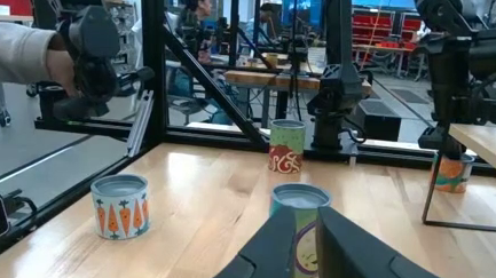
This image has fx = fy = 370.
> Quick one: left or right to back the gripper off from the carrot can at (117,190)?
right
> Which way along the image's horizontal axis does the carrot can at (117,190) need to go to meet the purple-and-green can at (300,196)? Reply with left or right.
right
